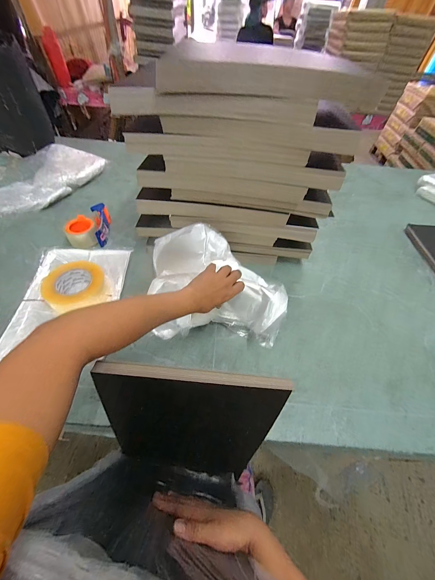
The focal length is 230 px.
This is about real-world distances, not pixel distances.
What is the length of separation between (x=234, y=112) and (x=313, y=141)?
16.1 centimetres

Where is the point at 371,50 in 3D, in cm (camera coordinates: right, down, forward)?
(102.9, -159.3, 156.1)

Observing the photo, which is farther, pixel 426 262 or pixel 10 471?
pixel 426 262

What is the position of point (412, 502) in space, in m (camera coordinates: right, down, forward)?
(0.893, 0.974, 1.072)

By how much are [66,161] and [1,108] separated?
391 millimetres

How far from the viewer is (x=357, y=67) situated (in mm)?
1641

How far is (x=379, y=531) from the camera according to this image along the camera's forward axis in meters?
1.014

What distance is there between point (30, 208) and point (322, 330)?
984 mm

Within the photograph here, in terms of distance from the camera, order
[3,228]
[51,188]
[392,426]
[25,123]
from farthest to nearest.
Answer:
[25,123], [51,188], [3,228], [392,426]

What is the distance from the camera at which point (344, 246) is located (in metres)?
0.763

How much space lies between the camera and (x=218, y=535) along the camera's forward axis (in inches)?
12.07

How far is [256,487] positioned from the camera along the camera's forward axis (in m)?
1.072

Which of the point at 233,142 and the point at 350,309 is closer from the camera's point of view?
the point at 233,142

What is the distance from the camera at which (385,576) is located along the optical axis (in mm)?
948

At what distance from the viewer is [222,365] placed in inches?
19.79

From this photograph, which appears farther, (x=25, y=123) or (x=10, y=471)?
(x=25, y=123)

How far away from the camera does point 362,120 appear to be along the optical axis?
182.2 cm

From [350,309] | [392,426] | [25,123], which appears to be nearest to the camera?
[392,426]

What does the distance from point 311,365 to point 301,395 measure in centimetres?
6.9

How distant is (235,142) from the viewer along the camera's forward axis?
493mm

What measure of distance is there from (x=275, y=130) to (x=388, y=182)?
0.922 meters

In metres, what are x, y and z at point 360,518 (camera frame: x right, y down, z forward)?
(0.636, 1.012, 1.038)

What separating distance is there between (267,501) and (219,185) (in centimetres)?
128.8
